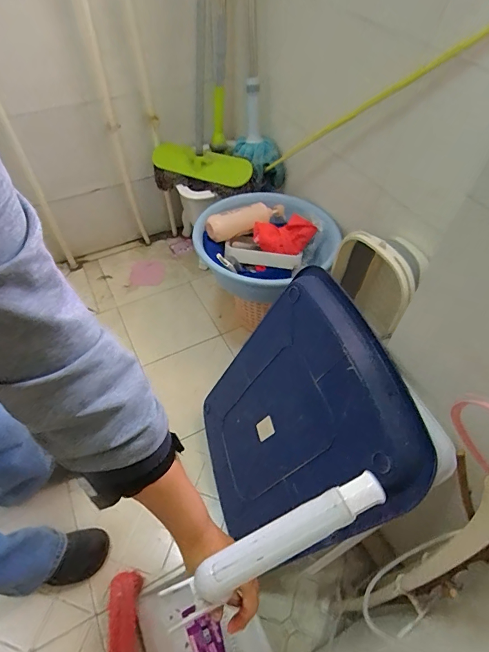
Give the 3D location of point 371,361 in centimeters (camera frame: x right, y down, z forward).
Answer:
(23.2, 6.4, 69.8)

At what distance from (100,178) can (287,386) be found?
146.8 centimetres

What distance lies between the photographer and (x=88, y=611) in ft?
2.998

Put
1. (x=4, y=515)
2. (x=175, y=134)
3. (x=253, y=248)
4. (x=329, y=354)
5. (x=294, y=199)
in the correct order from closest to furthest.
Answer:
1. (x=329, y=354)
2. (x=4, y=515)
3. (x=253, y=248)
4. (x=294, y=199)
5. (x=175, y=134)

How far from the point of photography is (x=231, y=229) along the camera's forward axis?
1.359 meters

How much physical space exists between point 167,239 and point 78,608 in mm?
1602

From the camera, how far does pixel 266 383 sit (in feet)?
3.028

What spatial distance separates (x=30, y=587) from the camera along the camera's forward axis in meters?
0.876

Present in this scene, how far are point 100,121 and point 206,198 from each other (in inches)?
22.67

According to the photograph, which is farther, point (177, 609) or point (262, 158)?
point (262, 158)

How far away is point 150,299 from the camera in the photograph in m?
1.768

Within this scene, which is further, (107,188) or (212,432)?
(107,188)

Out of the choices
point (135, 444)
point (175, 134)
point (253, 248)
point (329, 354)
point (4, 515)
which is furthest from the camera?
point (175, 134)

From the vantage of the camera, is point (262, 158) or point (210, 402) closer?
point (210, 402)

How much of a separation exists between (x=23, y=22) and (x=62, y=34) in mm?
162

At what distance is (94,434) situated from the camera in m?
0.307

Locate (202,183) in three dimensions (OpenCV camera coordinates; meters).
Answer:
(-0.184, -0.629, 1.690)

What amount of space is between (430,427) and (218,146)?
1.607 m

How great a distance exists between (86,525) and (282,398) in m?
0.654

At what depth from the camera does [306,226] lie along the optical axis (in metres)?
1.395

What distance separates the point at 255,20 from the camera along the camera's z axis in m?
1.554

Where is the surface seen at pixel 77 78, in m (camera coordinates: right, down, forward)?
(-0.682, -1.012, 1.562)

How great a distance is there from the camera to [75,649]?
0.868 metres
